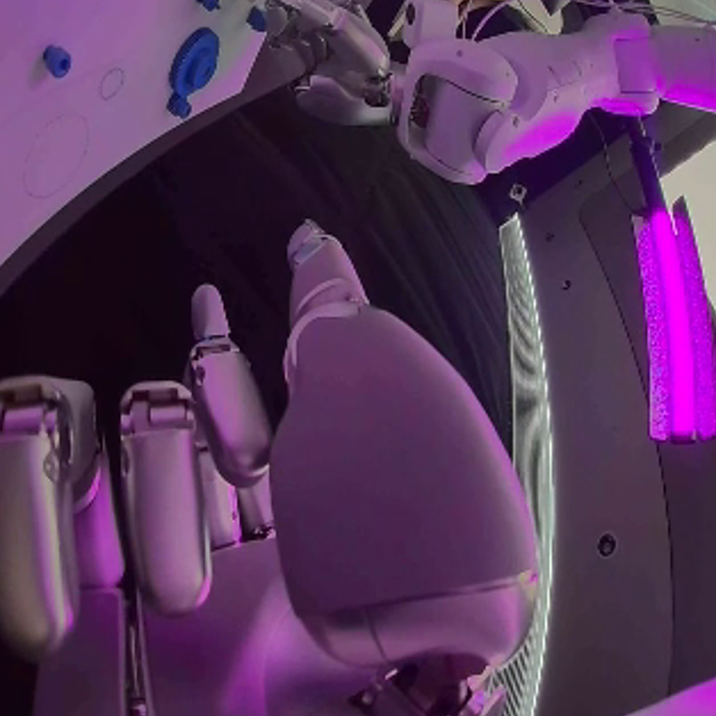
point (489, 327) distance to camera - 166 centimeters
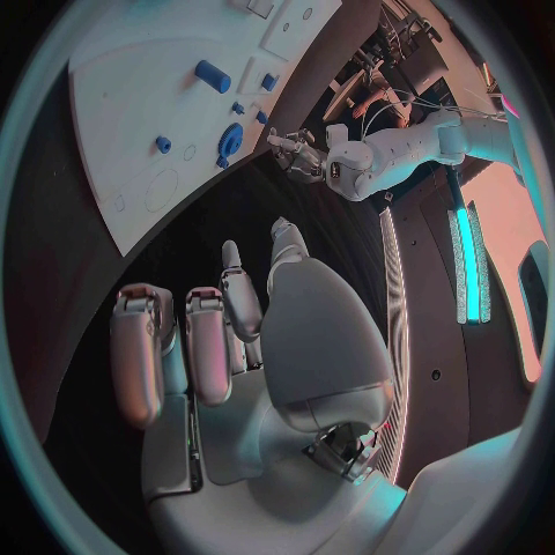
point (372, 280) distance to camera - 132 centimeters
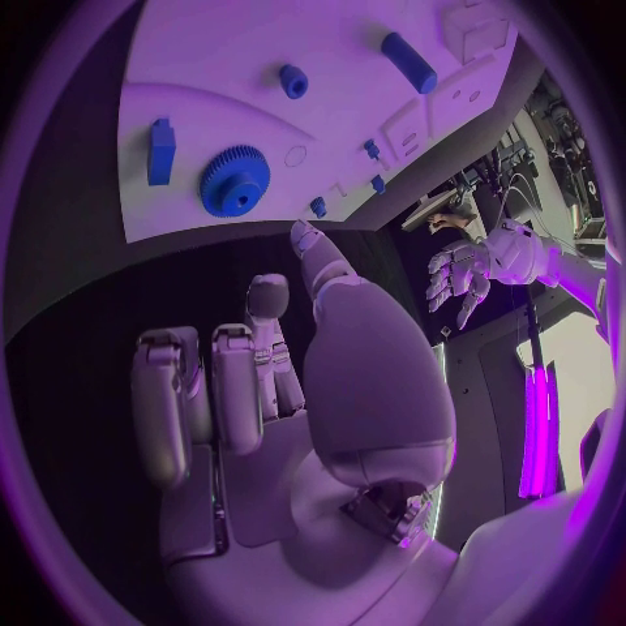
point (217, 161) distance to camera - 10 centimeters
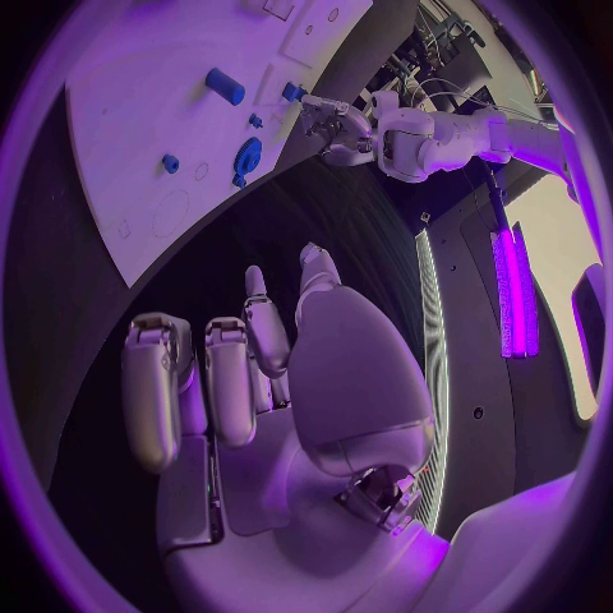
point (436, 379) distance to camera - 114 centimeters
